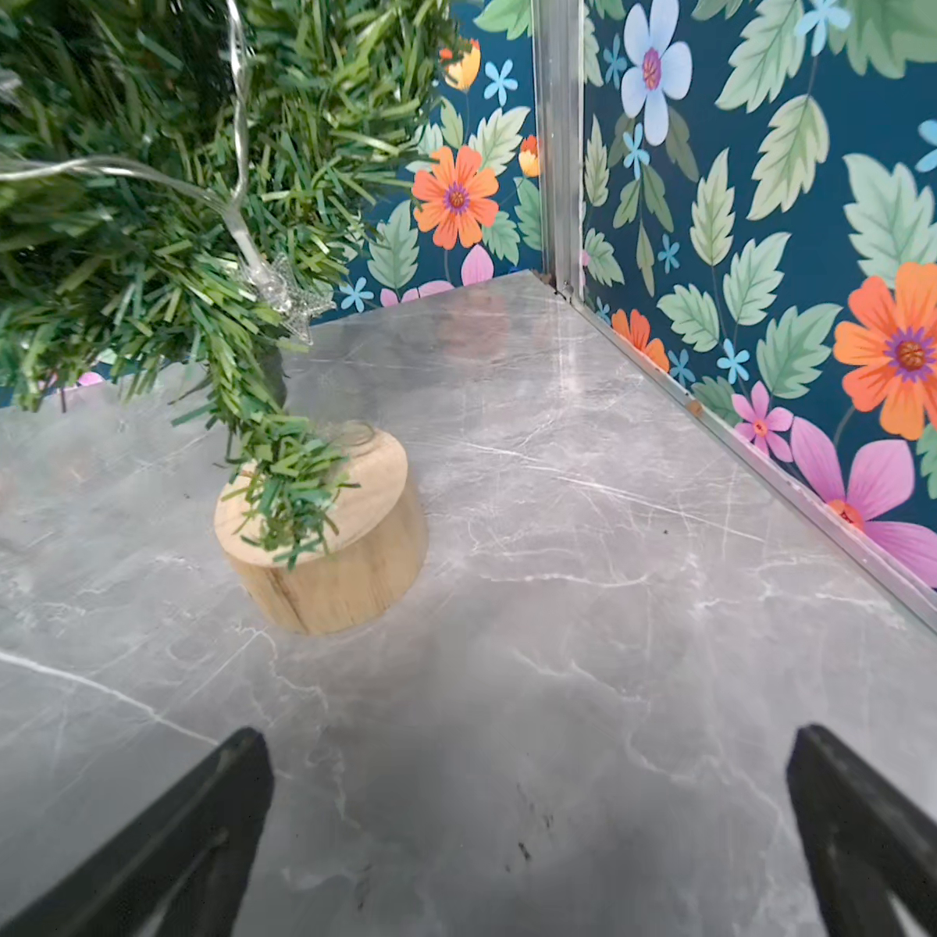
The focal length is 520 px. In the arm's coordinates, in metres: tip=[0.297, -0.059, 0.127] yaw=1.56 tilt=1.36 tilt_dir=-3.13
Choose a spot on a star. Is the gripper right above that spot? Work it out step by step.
Star: pixel (293, 306)
Spot straight below the gripper: (555, 932)
Offset right in the picture ≈ -0.065 m
Offset up in the picture ≈ 0.106 m
Picture right, in the arm's axes = (cos(yaw), sin(yaw)) = (cos(1.56), sin(1.56)) = (0.011, 1.000)
Picture up, in the arm's axes = (-sin(yaw), cos(yaw)) = (-1.000, 0.011)
Move = offset right * picture right + offset up * picture up = -0.065 * (0.011, 1.000) + 0.106 * (-1.000, 0.011) = (-0.107, -0.064) m
Goal = tip + move = (0.297, -0.059) + (-0.107, -0.064) = (0.190, -0.123) m
Length of the move = sqrt((-0.107)^2 + (-0.064)^2) = 0.125 m
Lined up (within 0.02 m)? 0.125 >= 0.02, so no
